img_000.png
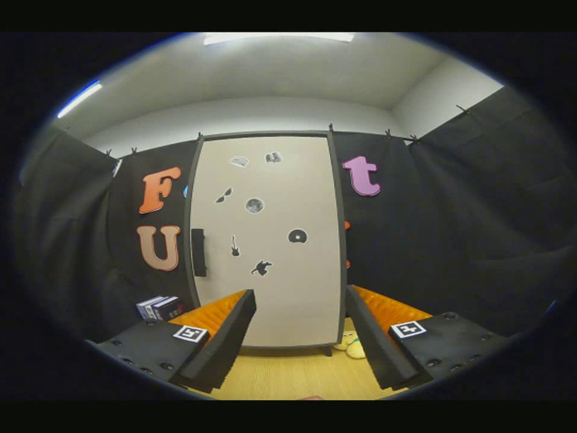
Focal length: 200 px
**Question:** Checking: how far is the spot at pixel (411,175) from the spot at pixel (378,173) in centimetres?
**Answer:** 23.1 centimetres

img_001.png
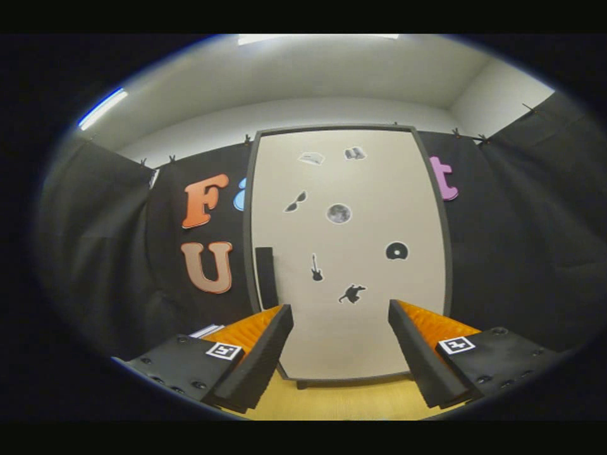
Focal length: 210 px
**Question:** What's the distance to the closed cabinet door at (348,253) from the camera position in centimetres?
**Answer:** 35.0 centimetres

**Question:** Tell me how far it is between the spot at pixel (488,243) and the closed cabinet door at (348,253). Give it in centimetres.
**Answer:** 82.0 centimetres

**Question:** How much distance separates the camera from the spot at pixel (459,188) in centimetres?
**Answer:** 73.7 centimetres

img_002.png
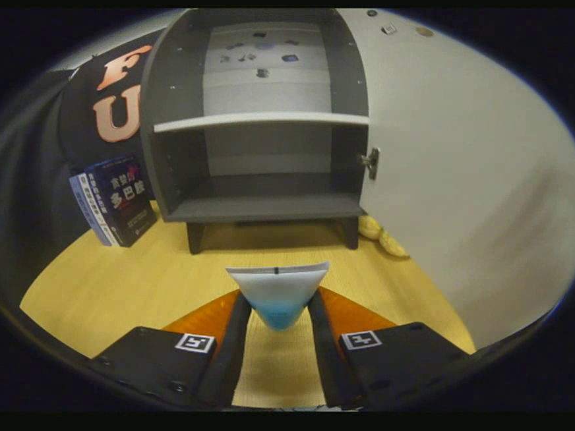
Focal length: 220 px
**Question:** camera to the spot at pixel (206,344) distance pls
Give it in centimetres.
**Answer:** 6.4 centimetres

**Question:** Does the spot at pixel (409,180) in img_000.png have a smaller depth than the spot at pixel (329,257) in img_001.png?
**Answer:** Nope

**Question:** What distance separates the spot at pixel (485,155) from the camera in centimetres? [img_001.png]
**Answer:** 74.2 centimetres

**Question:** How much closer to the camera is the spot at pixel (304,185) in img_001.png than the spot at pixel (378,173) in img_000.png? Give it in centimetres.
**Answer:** 60.8 centimetres

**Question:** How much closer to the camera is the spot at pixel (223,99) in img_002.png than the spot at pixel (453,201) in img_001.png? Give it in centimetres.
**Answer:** 32.5 centimetres

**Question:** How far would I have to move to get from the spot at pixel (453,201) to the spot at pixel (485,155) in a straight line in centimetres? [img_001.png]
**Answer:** 47.3 centimetres

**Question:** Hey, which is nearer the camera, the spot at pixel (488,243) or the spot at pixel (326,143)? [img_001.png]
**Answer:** The spot at pixel (326,143)

